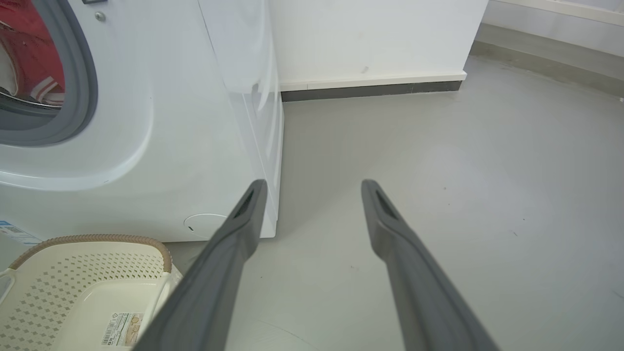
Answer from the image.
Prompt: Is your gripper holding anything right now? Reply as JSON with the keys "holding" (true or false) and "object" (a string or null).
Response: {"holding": false, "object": null}

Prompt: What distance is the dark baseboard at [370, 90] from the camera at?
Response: 90.6 cm

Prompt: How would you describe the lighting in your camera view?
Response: Bright and fairly even

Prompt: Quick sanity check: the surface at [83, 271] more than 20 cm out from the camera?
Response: yes

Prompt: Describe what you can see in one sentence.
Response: My open gripper fingers point out over a plain grey floor, with a white front-loading laundry machine containing red fabric and a cream plastic basket on the left, and a white wall behind.

